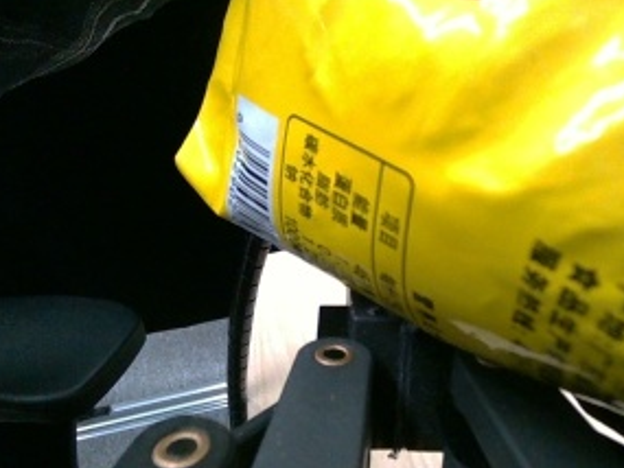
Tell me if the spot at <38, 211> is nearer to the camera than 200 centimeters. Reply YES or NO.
YES

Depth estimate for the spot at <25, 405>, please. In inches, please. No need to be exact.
10

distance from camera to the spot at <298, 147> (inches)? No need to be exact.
3

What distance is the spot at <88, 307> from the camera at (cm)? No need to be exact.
32

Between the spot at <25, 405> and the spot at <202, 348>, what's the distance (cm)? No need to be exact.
116

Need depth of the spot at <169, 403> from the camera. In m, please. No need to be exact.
1.21

